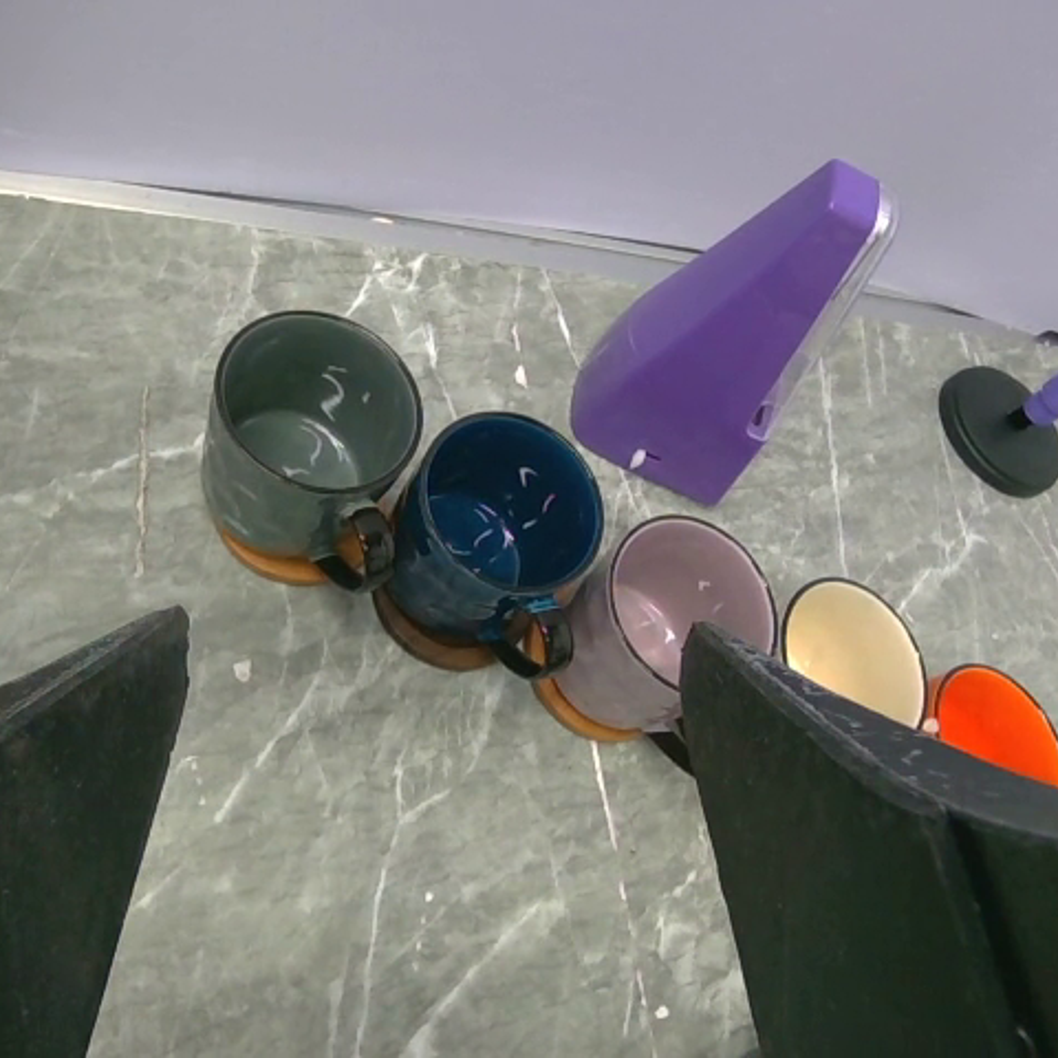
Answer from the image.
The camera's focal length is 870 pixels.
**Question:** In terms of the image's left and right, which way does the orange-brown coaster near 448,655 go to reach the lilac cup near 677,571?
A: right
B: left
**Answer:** A

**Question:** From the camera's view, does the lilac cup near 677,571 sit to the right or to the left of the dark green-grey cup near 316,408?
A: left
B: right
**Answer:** B

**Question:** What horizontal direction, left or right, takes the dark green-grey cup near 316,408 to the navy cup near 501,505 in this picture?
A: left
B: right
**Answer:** B

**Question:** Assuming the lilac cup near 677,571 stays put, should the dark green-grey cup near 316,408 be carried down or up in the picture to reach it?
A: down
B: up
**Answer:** A

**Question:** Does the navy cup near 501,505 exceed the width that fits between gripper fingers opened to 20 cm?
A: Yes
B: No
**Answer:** B

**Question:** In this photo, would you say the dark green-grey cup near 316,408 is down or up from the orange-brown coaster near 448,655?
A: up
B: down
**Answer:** A

